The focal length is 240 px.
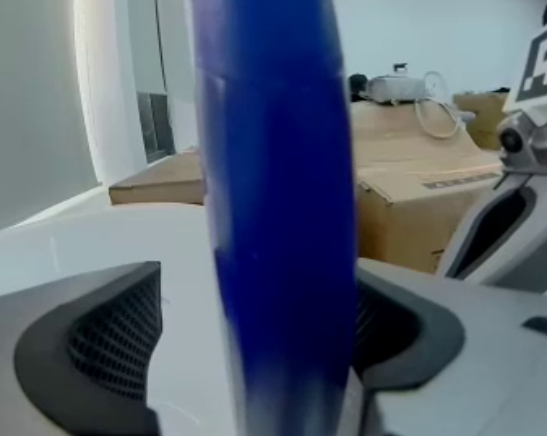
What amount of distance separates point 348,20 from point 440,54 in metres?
1.318

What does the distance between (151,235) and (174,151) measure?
1324mm

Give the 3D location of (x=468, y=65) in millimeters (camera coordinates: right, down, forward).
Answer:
(2685, -1823, 2393)

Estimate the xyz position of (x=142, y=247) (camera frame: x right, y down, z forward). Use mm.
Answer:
(-256, 67, 454)

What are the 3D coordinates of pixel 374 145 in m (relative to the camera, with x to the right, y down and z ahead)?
(0.363, -0.245, 0.816)

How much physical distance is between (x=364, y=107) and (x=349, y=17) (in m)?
2.433

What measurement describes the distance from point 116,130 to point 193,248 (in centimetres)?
68.6

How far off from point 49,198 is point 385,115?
1273 mm

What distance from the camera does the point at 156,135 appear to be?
153.0cm

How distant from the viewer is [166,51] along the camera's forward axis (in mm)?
1290

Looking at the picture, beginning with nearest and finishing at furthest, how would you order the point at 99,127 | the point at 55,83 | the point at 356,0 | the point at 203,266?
the point at 203,266, the point at 55,83, the point at 99,127, the point at 356,0

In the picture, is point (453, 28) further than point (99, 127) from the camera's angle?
Yes

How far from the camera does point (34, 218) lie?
0.587m

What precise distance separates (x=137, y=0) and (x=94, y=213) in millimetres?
1386

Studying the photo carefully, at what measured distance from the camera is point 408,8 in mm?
2158

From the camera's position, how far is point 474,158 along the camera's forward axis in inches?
28.94

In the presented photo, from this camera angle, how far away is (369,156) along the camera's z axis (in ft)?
2.624

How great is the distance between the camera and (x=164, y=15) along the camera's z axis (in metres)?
1.178

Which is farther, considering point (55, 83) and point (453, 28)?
point (453, 28)

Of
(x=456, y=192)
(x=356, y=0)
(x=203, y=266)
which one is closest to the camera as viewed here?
(x=203, y=266)

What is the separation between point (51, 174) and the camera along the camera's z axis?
2.110ft

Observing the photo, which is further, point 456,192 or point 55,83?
point 55,83

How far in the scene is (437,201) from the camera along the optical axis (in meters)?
0.512
